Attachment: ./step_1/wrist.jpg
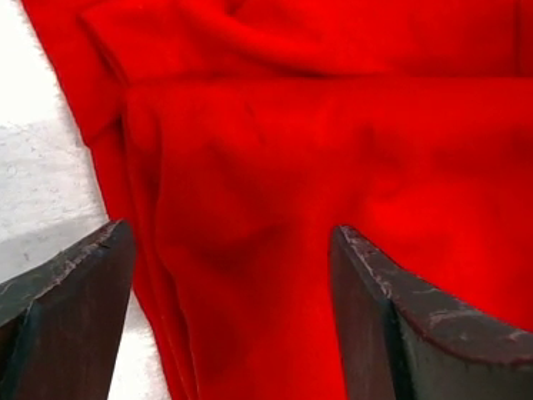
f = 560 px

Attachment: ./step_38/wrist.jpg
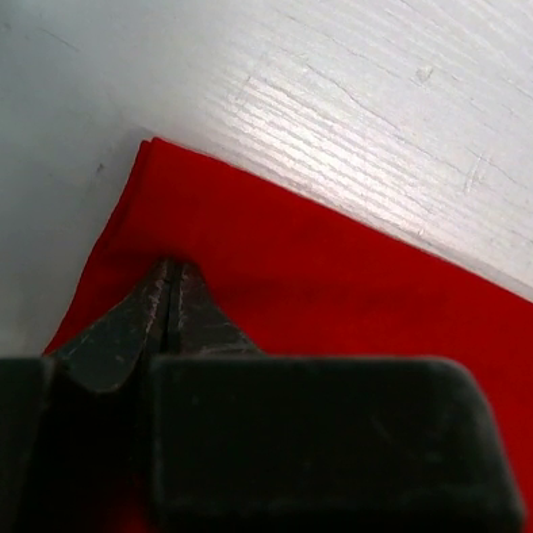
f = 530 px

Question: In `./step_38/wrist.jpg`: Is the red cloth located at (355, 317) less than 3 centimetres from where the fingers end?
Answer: nope

